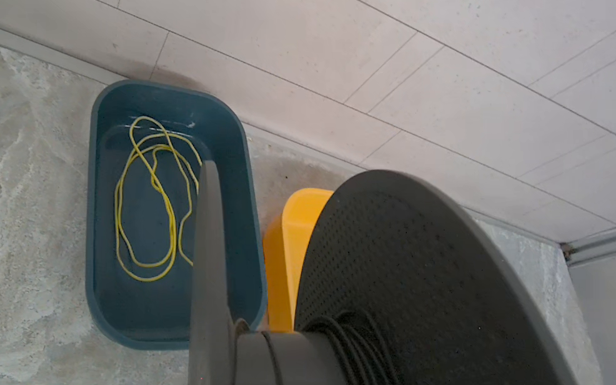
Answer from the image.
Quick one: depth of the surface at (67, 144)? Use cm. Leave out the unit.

39.1

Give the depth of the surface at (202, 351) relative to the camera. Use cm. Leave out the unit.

8.7

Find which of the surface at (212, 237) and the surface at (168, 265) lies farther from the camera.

surface at (168, 265)

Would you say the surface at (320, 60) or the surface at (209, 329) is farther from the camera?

surface at (320, 60)

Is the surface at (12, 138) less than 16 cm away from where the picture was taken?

No

